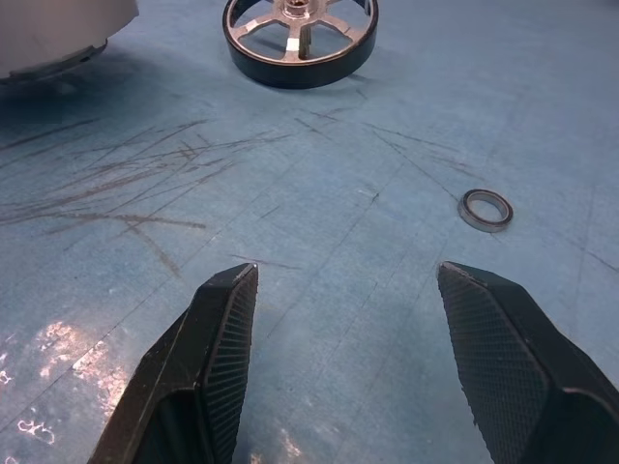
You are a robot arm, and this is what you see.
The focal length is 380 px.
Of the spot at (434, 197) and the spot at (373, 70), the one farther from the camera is the spot at (373, 70).
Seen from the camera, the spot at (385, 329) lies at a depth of 12 cm.
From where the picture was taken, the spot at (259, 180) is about 16 cm away.
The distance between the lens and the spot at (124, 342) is 11 cm.
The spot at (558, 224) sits 15 cm from the camera.
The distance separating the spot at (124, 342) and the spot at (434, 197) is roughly 13 cm.
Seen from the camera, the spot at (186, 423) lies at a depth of 6 cm.
